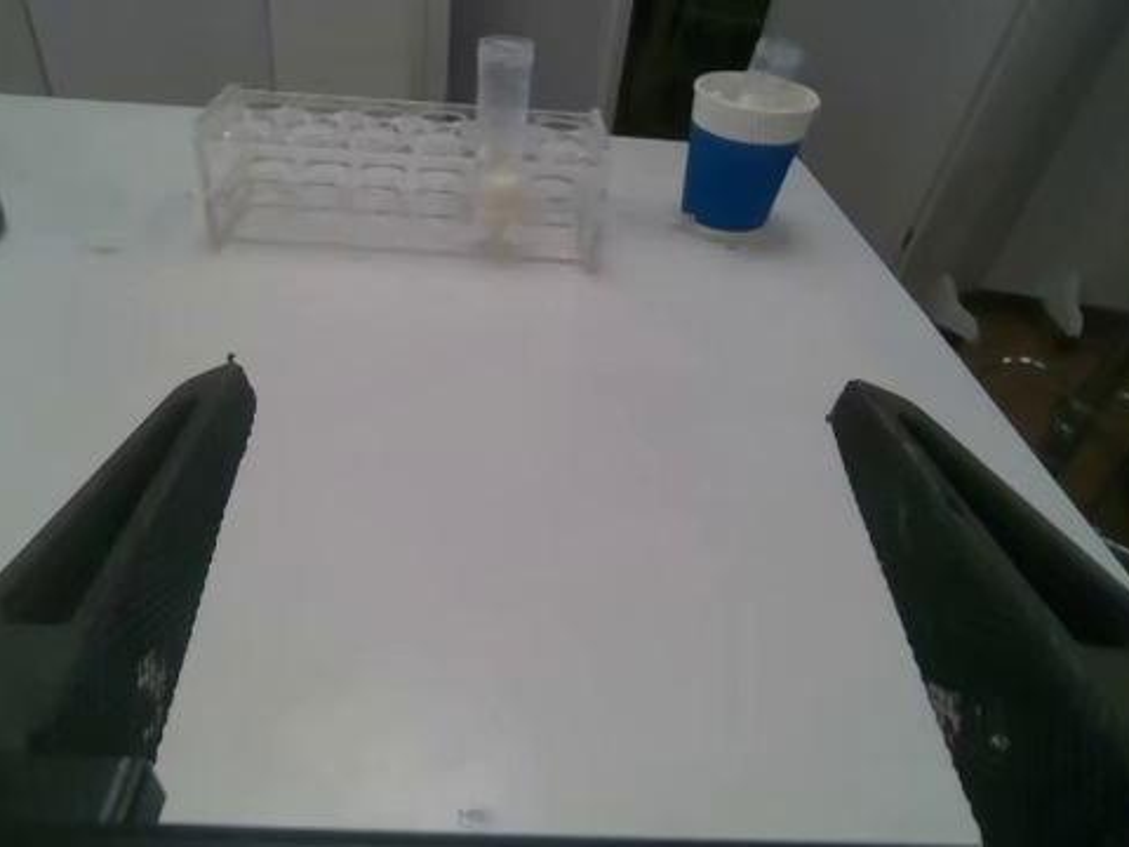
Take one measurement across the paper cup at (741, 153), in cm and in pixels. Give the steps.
Real size: about 6.3 cm
Opposite edges: (690, 143), (789, 163)
Size in pixels = sqrt((789 - 690)^2 + (163 - 143)^2) = 101 px
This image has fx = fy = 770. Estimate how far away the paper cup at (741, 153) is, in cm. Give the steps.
Depth = focal length * real size / size in pixels = 770 * 6.3 / 101 = 48.0 cm
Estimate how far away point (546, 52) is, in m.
1.193
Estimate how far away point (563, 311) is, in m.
0.432
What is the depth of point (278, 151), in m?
0.452
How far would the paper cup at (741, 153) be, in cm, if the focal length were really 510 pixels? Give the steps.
Depth = focal length * real size / size in pixels = 510 * 6.3 / 101 = 31.8 cm
